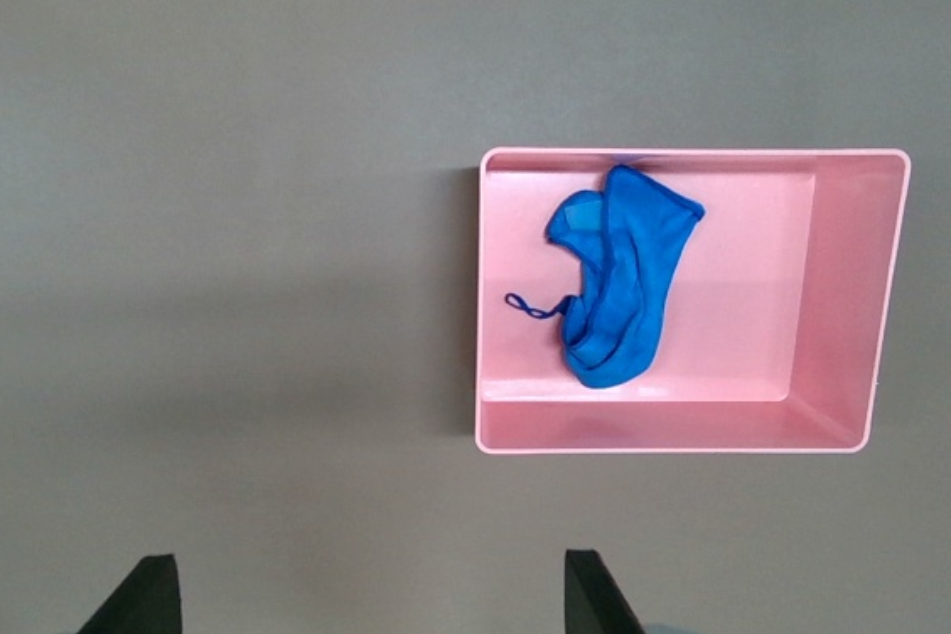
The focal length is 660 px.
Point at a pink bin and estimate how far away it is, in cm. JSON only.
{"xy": [766, 365], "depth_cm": 61.7}
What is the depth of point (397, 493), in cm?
64.6
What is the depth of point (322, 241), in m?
0.59
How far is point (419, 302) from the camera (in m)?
0.60
